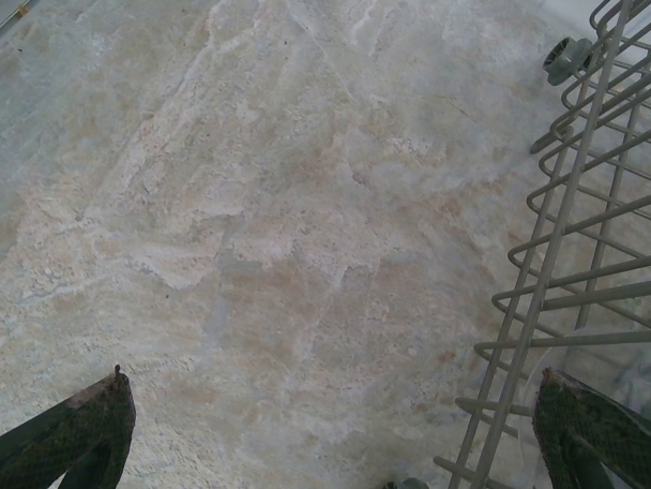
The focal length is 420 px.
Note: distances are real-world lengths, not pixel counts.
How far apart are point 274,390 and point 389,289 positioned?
0.088m

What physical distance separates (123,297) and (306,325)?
0.316ft

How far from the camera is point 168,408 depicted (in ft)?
0.672

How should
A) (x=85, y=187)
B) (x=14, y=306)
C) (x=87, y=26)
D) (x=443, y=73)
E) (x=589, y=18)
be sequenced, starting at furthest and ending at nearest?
(x=589, y=18), (x=443, y=73), (x=87, y=26), (x=85, y=187), (x=14, y=306)

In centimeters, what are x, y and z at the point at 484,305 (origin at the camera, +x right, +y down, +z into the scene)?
(10.2, 3.9, 26.6)

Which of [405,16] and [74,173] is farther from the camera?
[405,16]

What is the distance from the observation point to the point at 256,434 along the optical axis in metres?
0.211

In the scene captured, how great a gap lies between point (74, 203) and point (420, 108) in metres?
0.226

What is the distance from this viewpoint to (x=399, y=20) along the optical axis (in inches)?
12.43

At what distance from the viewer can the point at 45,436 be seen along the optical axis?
0.067 m

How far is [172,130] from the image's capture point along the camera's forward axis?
24.6 cm

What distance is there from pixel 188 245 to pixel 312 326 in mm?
81

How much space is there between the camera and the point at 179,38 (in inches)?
10.37

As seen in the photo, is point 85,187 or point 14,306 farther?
point 85,187

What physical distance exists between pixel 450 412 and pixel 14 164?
27.3 centimetres

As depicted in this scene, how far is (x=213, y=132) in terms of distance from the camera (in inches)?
9.91

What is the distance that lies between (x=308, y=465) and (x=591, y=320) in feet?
0.693

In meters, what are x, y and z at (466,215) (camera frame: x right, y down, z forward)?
(0.095, -0.020, 0.282)

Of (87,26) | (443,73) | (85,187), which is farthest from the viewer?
(443,73)

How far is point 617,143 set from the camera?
340 millimetres

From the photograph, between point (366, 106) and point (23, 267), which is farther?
point (366, 106)

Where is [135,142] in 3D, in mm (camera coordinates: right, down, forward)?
(-107, -58, 238)

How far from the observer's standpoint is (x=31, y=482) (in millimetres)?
64
